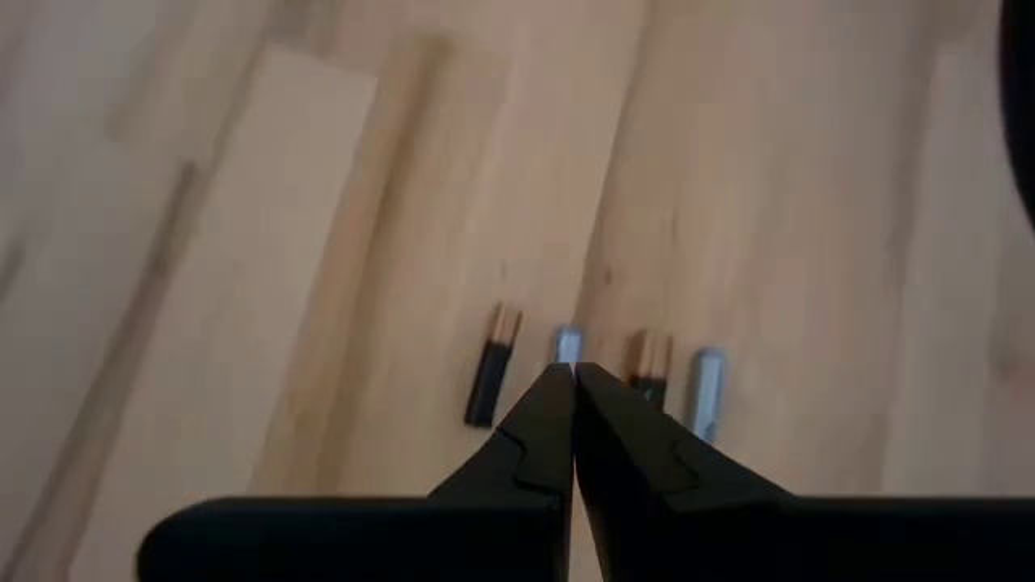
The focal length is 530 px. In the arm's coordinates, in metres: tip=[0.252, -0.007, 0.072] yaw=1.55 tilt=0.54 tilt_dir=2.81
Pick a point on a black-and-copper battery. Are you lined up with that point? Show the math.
Black-and-copper battery: pixel (505, 325)
Going straight down, the gripper lands at: (510, 386)
Error right in the picture ≈ -0.001 m
Error up in the picture ≈ 0.022 m
Picture right, in the arm's axes = (cos(yaw), sin(yaw)) = (cos(1.55), sin(1.55)) = (0.021, 1.000)
Picture up, in the arm's axes = (-sin(yaw), cos(yaw)) = (-1.000, 0.021)
Move = error right × picture right + error up × picture up = -0.001 × (0.021, 1.000) + 0.022 × (-1.000, 0.021) = (-0.022, -0.001) m
New position = tip + move = (0.252, -0.007) + (-0.022, -0.001) = (0.230, -0.008) m
Length of the move = √((-0.022)² + (-0.001)²) = 0.022 m
Lined up (within 0.02 m)? 0.022 ≥ 0.02, so no
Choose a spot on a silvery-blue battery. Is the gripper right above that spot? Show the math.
Silvery-blue battery: pixel (709, 361)
Going straight down, the gripper lands at: (510, 386)
Error right in the picture ≈ 0.076 m
Error up in the picture ≈ 0.010 m
Picture right, in the arm's axes = (cos(yaw), sin(yaw)) = (cos(1.55), sin(1.55)) = (0.021, 1.000)
Picture up, in the arm's axes = (-sin(yaw), cos(yaw)) = (-1.000, 0.021)
Move = error right × picture right + error up × picture up = 0.076 × (0.021, 1.000) + 0.010 × (-1.000, 0.021) = (-0.008, 0.076) m
New position = tip + move = (0.252, -0.007) + (-0.008, 0.076) = (0.244, 0.069) m
Length of the move = √((-0.008)² + 0.076²) = 0.076 m
Lined up (within 0.02 m)? 0.076 ≥ 0.02, so no
